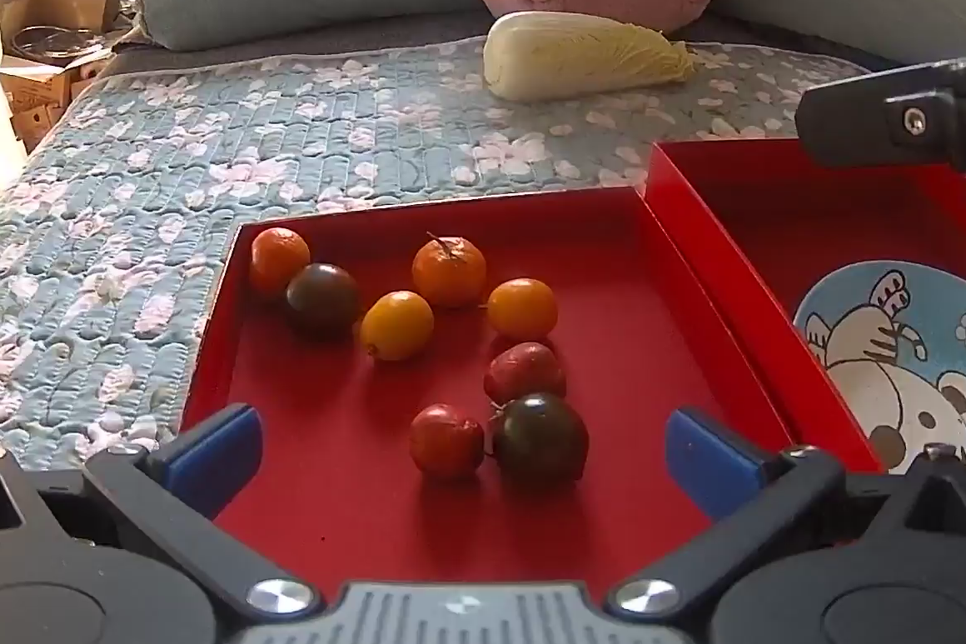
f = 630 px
1. Where along the depth axis is the small red round fruit located at 444,436, counting from the camera? (in inches)
around 9.3 inches
2. Where along the depth axis is the blue plate located at 924,353, counting from the camera? (in inches)
around 11.0 inches
3. How wide does the small red round fruit located at 444,436 measure? (in inches)
around 1.2 inches
